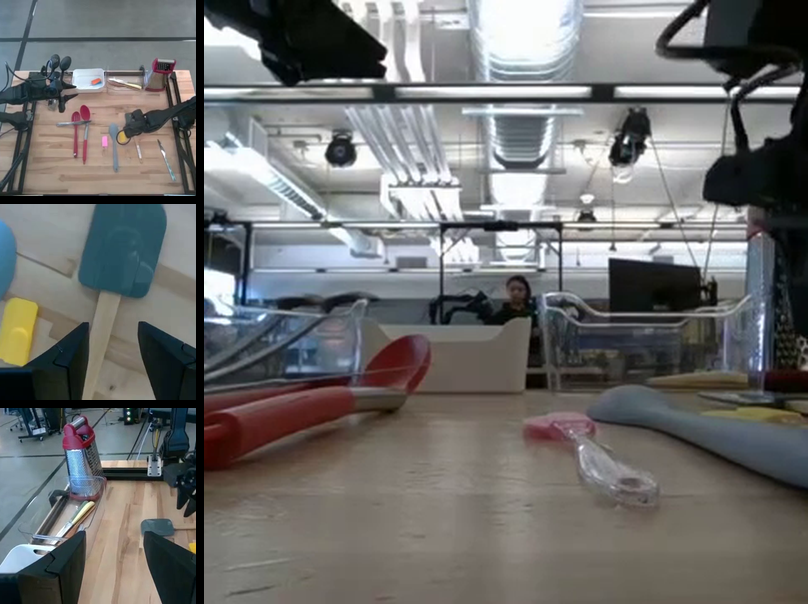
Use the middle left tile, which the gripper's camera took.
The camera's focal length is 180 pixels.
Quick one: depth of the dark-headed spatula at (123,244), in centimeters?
About 14.3 cm
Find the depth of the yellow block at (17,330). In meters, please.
About 0.156 m
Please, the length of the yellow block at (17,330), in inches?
About 2.3 in
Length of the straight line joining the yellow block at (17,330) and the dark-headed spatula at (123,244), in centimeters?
About 11.7 cm
